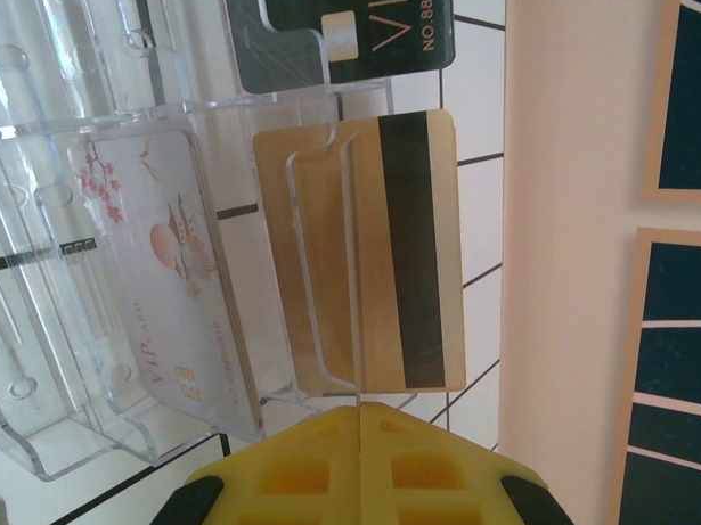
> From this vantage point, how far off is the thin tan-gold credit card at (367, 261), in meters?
about 0.122 meters
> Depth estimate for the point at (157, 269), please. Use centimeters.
about 12.0 centimeters
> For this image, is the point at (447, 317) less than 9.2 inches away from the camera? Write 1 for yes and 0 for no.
1
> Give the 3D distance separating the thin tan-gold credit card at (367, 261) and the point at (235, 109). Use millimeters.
about 108 millimeters
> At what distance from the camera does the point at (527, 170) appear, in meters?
about 0.402 meters
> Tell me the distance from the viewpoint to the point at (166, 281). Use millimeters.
about 121 millimeters
